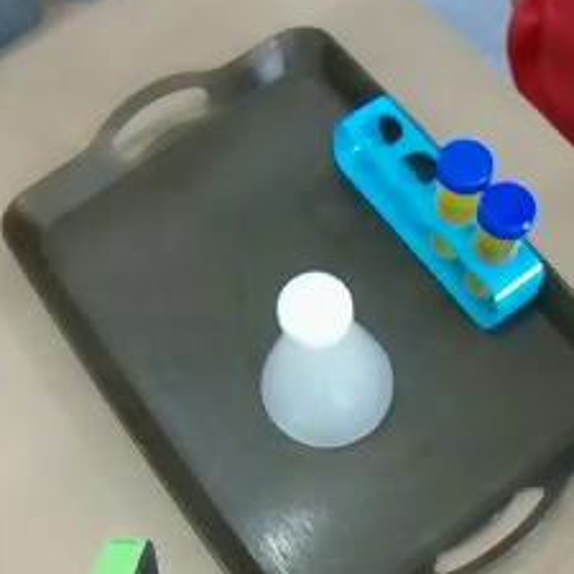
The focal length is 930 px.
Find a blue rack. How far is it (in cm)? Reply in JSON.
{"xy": [422, 195], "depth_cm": 59.6}
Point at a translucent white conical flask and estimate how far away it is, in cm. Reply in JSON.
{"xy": [322, 371], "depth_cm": 51.2}
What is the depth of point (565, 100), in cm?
74.9
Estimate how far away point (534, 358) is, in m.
0.612
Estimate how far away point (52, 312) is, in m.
0.587
